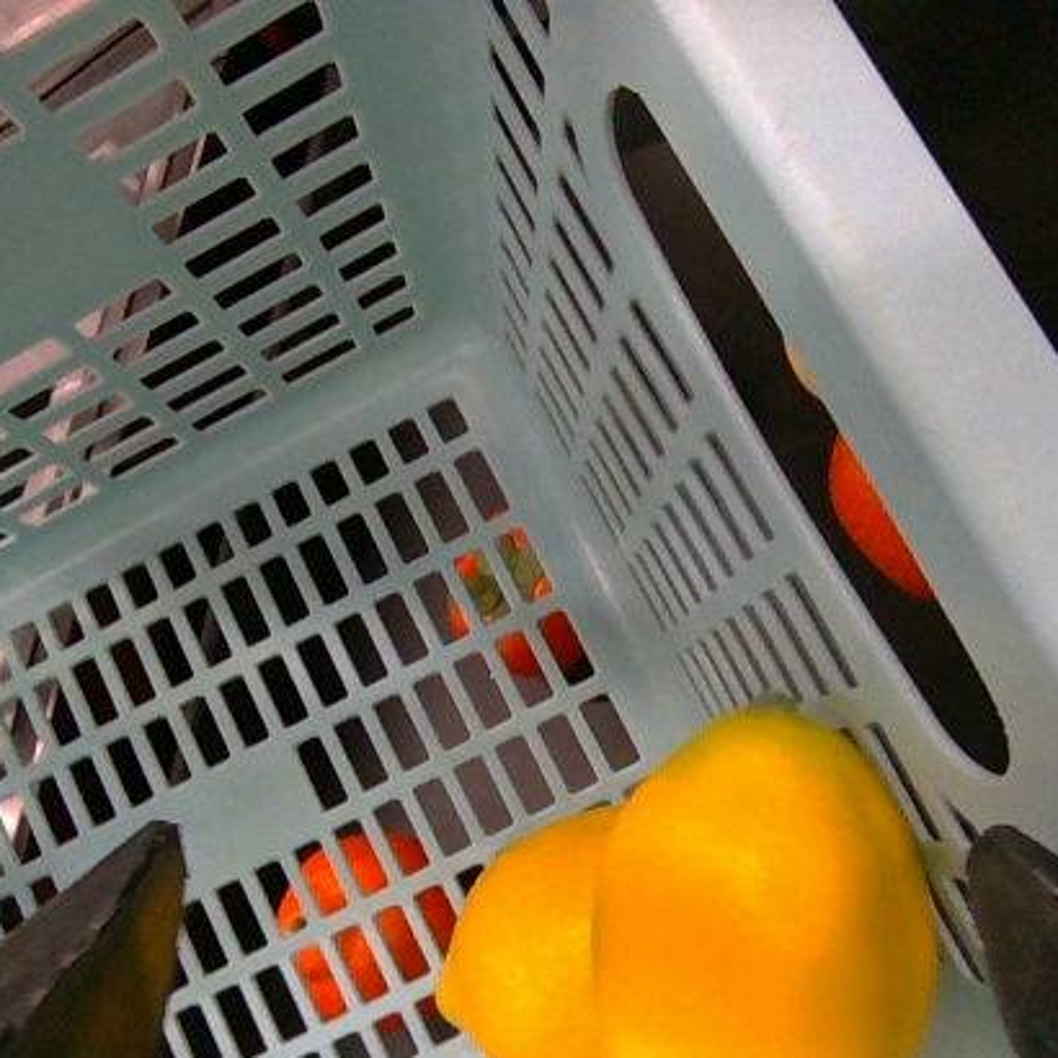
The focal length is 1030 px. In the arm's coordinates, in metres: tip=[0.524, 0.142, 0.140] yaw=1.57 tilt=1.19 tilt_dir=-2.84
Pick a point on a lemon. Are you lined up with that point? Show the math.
Lemon: pixel (765, 940)
Spot straight below the gripper: (880, 1029)
Error right in the image ≈ -0.012 m
Error up in the image ≈ 0.014 m
Image right, in the arm's axes = (cos(yaw), sin(yaw)) = (cos(1.57), sin(1.57)) = (0.001, 1.000)
Image up, in the arm's axes = (-sin(yaw), cos(yaw)) = (-1.000, 0.001)
Move = error right · image right + error up · image up = -0.012 · (0.001, 1.000) + 0.014 · (-1.000, 0.001) = (-0.014, -0.012) m
Target = tip + move = (0.524, 0.142) + (-0.014, -0.012) = (0.510, 0.130) m
Distance to move = √((-0.014)² + (-0.012)²) = 0.018 m
Lined up (within 0.02 m)? 0.018 < 0.02, so yes
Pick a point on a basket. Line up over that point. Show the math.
Basket: pixel (899, 414)
Spot straight below the gripper: (880, 1029)
Error right in the image ≈ 0.039 m
Error up in the image ≈ 0.047 m
Image right, in the arm's axes = (cos(yaw), sin(yaw)) = (cos(1.57), sin(1.57)) = (0.001, 1.000)
Image up, in the arm's axes = (-sin(yaw), cos(yaw)) = (-1.000, 0.001)
Move = error right · image right + error up · image up = 0.039 · (0.001, 1.000) + 0.047 · (-1.000, 0.001) = (-0.047, 0.039) m
Target = tip + move = (0.524, 0.142) + (-0.047, 0.039) = (0.477, 0.181) m
Distance to move = √((-0.047)² + 0.039²) = 0.061 m
Lined up already (within 0.02 m)? 0.061 ≥ 0.02, so no
